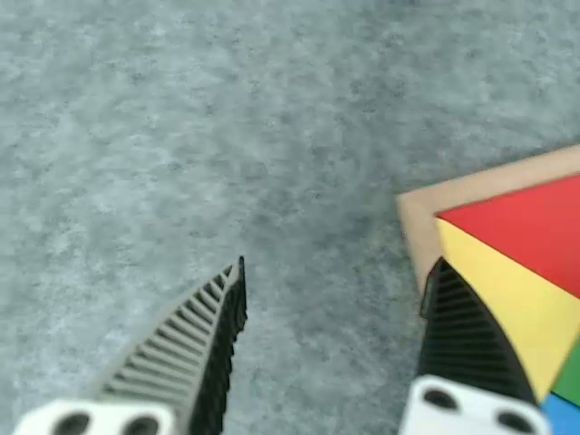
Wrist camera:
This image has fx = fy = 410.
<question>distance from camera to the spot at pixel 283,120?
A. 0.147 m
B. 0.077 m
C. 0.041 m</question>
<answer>A</answer>
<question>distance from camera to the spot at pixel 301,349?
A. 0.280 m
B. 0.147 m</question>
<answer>B</answer>
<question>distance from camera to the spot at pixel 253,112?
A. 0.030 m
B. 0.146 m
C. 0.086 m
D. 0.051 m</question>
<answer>B</answer>
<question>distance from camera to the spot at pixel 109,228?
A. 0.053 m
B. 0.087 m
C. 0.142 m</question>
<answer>C</answer>
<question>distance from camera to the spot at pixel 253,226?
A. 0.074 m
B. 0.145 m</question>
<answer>B</answer>
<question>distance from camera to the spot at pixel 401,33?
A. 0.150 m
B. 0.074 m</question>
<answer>A</answer>
